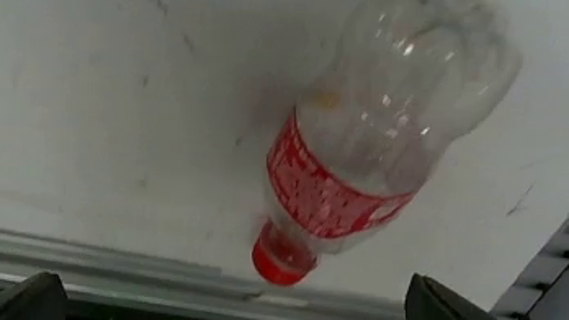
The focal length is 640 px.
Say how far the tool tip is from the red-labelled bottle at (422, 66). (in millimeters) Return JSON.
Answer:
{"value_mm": 112}
